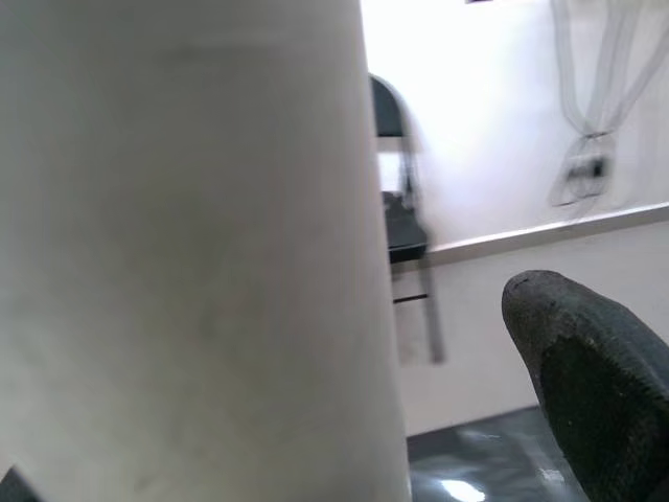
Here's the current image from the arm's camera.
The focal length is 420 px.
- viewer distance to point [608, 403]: 6.8cm
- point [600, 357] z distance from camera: 6.7cm
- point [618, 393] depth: 6.6cm
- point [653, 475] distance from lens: 6.2cm
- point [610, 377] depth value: 6.7cm
